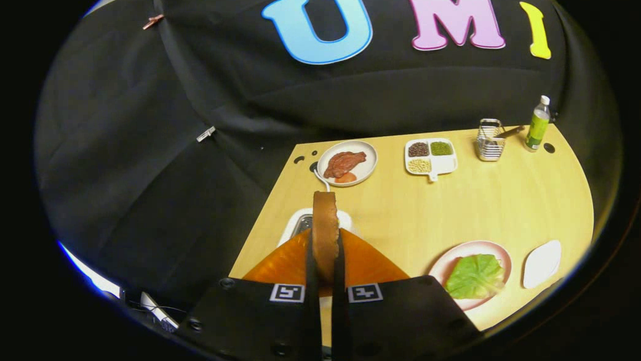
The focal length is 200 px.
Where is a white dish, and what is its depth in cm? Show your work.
Location: (355, 146)
Edge pixels: (317, 163), (376, 163)
Apparent span = 376 - 317 = 59 px
Physical span ~ 19.6 cm
Depth = focal length * physical span / apparent span = 200 * 19.6 / 59 = 66.4 cm
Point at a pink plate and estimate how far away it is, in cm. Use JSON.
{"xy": [473, 247], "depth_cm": 29.8}
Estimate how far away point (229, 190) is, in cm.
83.1
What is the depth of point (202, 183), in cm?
71.8
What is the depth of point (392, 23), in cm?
44.8
